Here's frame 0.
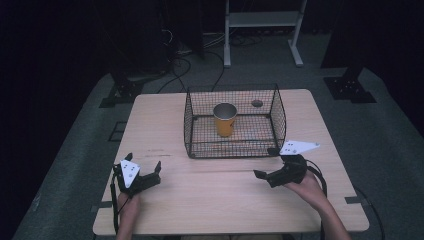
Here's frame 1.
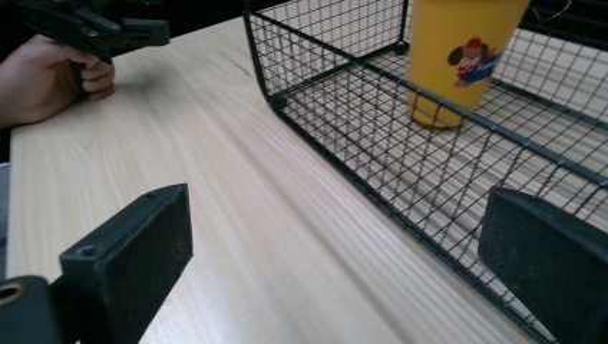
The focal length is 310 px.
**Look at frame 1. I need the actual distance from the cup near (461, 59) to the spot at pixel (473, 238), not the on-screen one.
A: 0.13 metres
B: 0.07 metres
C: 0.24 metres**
A

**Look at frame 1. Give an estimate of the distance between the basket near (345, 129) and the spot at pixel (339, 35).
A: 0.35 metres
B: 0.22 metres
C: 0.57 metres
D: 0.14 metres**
B

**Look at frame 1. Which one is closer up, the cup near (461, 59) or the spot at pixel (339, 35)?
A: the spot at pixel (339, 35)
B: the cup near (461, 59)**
B

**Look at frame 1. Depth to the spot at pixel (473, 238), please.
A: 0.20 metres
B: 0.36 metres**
A

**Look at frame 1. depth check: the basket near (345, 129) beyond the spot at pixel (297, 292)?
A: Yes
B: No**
A

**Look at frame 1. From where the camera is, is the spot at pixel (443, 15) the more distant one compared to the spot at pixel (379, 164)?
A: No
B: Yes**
A

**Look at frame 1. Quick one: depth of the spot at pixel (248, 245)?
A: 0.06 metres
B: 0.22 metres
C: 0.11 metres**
B

